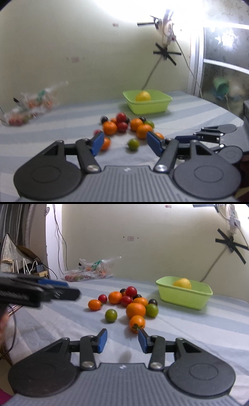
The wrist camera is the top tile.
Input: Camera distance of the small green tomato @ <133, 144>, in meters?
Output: approximately 0.245 m
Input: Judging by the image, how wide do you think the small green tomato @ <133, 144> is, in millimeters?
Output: approximately 26 mm
